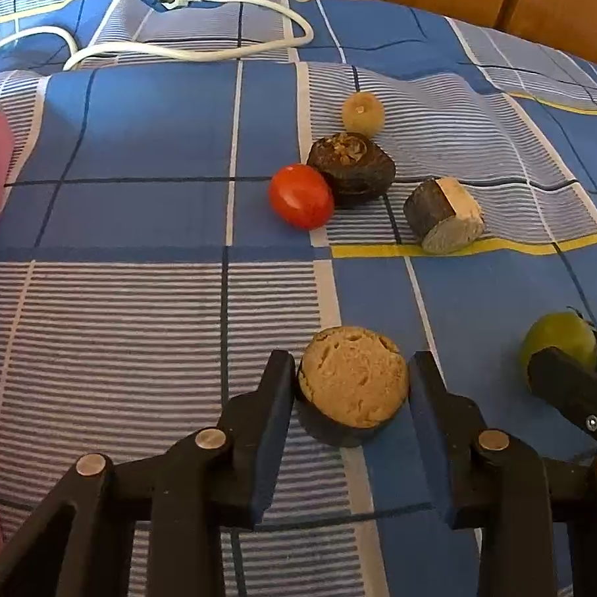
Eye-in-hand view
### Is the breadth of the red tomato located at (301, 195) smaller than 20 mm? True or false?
false

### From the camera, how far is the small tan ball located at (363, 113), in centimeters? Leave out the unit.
21.7

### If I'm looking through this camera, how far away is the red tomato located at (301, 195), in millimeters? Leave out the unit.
170

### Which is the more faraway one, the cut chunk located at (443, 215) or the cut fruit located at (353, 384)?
cut chunk

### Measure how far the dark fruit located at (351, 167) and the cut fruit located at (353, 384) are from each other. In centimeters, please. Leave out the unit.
10.4

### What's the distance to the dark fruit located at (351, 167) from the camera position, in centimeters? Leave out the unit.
18.2

